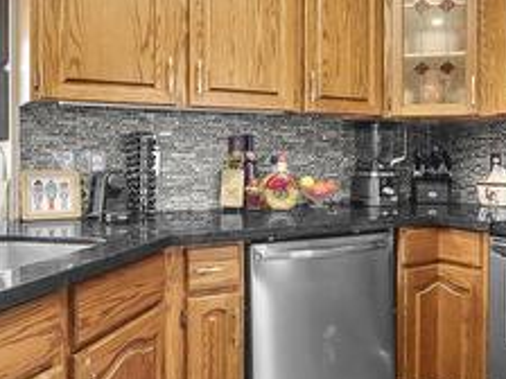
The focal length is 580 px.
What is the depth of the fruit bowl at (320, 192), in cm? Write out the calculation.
Opposite edges: (300, 190), (341, 190)
Real span ≈ 20.4 cm
Apparent span = 341 − 300 = 41 px
Distance = focal length × real span / apparent span = 580 × 20.4 / 41 = 288.6 cm
